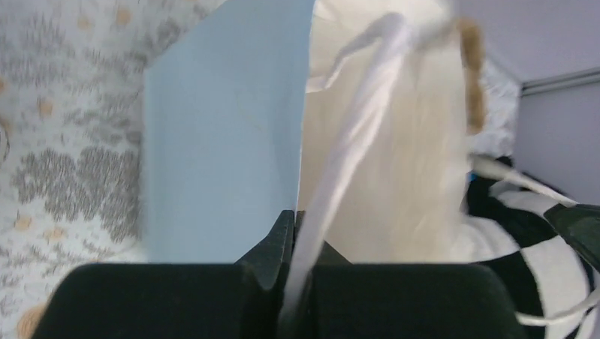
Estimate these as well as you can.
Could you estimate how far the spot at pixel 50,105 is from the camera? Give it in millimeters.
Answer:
330
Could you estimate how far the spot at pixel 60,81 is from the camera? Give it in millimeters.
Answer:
334
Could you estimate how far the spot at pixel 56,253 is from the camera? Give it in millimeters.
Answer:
330
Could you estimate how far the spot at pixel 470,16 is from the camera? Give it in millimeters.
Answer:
688
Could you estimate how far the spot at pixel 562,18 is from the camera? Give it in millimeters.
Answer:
637
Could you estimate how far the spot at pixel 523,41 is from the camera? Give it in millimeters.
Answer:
727
